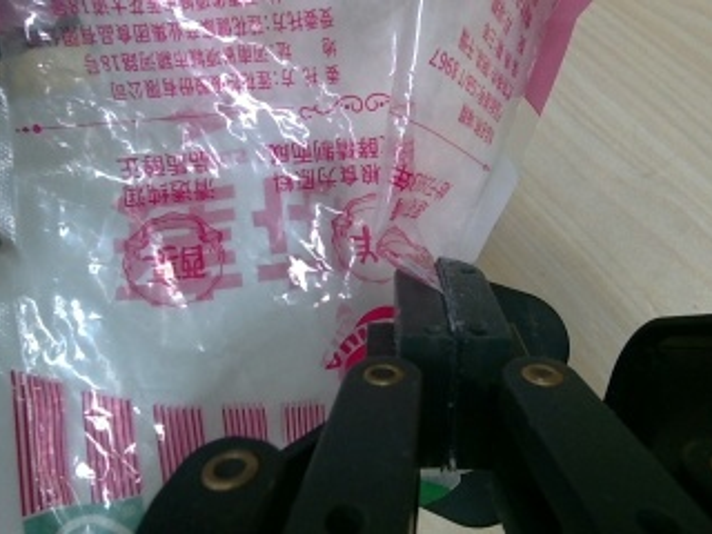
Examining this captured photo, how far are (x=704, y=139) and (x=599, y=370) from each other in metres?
0.123

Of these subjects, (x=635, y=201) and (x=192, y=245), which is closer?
(x=192, y=245)

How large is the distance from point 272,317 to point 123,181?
60mm

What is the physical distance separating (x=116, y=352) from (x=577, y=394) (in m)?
0.128

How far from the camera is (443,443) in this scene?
3.18 inches

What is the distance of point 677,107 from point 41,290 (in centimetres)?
27.5

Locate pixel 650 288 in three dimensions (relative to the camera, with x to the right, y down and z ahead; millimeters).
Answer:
(136, 10, 212)

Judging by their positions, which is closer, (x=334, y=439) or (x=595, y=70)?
(x=334, y=439)

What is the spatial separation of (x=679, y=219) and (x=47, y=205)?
0.252 meters

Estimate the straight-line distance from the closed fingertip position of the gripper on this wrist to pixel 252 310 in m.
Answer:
0.058

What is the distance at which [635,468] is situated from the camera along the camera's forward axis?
5.0 cm

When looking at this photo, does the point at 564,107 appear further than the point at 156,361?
Yes

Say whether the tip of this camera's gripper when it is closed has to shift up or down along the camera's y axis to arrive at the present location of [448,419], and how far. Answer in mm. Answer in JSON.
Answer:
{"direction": "down", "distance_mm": 17}

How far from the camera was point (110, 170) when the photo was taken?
0.150 metres

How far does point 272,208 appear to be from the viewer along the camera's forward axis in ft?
0.475

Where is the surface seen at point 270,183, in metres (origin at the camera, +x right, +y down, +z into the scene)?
(-0.025, -0.025, 0.146)

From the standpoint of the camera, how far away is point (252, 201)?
0.145 m

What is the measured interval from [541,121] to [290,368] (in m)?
0.192

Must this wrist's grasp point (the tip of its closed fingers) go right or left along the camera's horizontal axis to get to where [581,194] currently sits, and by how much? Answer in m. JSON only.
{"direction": "right", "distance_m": 0.094}

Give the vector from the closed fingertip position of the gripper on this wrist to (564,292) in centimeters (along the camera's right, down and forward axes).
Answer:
(8.2, 0.4, 11.3)

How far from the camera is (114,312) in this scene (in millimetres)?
146

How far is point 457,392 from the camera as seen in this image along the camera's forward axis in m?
0.080

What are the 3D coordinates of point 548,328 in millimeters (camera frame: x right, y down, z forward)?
(60, 19, 146)

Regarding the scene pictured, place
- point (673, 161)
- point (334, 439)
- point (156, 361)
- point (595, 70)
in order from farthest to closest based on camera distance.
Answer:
point (595, 70) → point (673, 161) → point (156, 361) → point (334, 439)

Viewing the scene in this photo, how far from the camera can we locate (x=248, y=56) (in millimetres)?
153

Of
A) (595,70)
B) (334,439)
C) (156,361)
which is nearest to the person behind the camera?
(334,439)

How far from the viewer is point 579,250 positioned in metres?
0.226
